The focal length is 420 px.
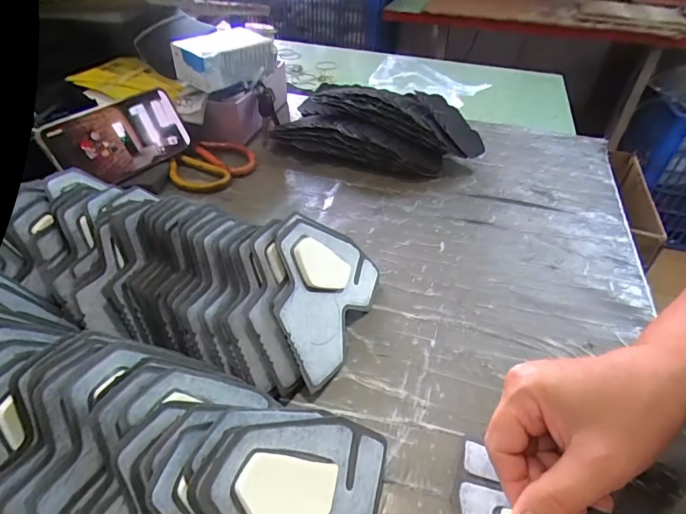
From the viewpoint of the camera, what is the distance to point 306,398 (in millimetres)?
298

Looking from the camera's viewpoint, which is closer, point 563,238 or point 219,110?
point 563,238

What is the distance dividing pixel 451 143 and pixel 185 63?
31.7cm

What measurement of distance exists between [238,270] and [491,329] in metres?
0.21

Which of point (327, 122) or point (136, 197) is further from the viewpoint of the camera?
point (327, 122)

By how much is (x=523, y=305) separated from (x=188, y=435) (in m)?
0.28

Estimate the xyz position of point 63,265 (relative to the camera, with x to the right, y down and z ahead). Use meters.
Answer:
(-0.206, 0.006, 0.313)

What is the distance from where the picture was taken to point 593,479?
208 mm

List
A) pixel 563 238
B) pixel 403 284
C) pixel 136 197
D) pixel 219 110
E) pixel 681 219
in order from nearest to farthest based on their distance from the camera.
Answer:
pixel 136 197
pixel 403 284
pixel 563 238
pixel 219 110
pixel 681 219

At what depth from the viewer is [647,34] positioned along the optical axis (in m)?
1.40

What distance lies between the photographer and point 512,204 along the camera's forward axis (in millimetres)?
483

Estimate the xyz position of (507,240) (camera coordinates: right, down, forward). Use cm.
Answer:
(16.8, -1.7, 43.3)

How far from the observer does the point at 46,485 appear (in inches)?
7.80

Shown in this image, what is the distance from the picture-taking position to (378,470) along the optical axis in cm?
25.0

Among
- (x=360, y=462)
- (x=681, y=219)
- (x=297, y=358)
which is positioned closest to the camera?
(x=360, y=462)

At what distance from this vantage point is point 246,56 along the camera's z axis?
48.0cm

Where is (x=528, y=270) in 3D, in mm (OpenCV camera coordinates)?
(174, 12, 399)

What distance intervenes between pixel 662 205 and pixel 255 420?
197.7 cm

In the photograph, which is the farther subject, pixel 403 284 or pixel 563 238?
pixel 563 238

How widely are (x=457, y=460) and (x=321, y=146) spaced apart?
1.234 feet

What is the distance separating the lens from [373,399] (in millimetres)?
299

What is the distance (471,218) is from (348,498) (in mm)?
317

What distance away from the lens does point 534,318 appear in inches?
14.01
